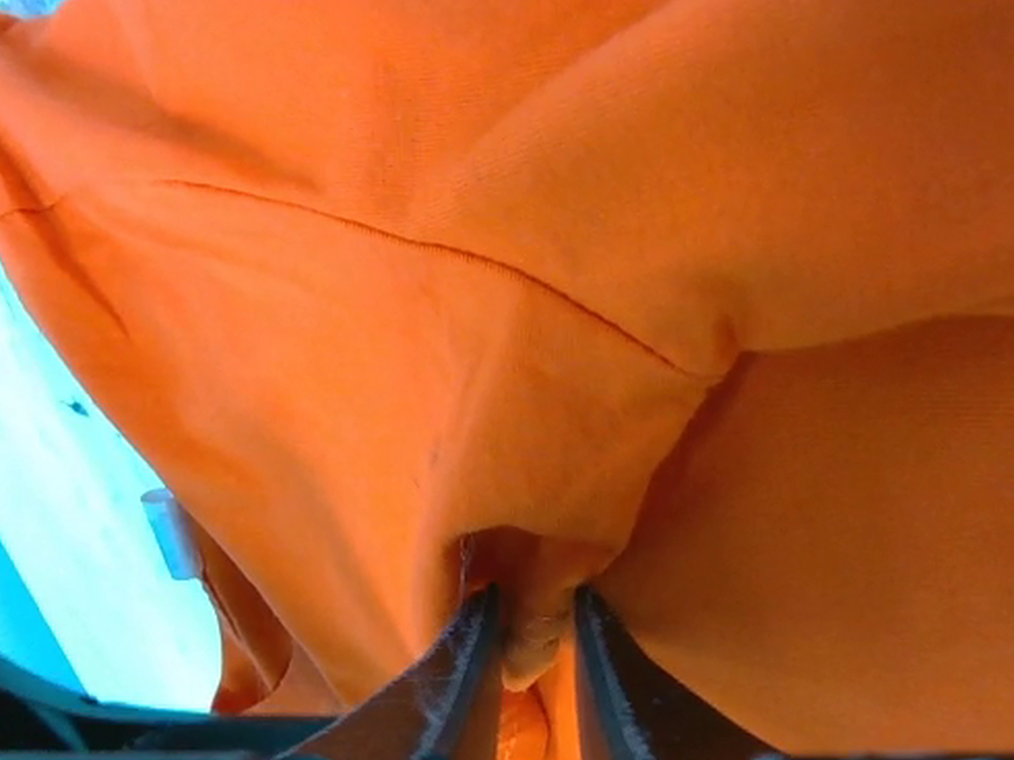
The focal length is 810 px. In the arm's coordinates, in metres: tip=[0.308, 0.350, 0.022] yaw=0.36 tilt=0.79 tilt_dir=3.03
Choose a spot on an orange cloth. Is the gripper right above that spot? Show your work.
Orange cloth: at (783, 319)
Spot straight below the gripper: (537, 608)
Error right in the image: about 0.038 m
Error up in the image: about 0.062 m
Image right, in the arm's axes = (cos(yaw), sin(yaw)) = (cos(0.36), sin(0.36)) = (0.936, 0.352)
Image up, in the arm's axes = (-sin(yaw), cos(yaw)) = (-0.352, 0.936)
Move = error right * image right + error up * image up = 0.038 * (0.936, 0.352) + 0.062 * (-0.352, 0.936) = (0.014, 0.071) m
Goal = tip + move = (0.308, 0.350) + (0.014, 0.071) = (0.322, 0.421) m
Length of the move = sqrt(0.014^2 + 0.071^2) = 0.072 m
Lined up (within 0.02 m)? 0.072 >= 0.02, so no
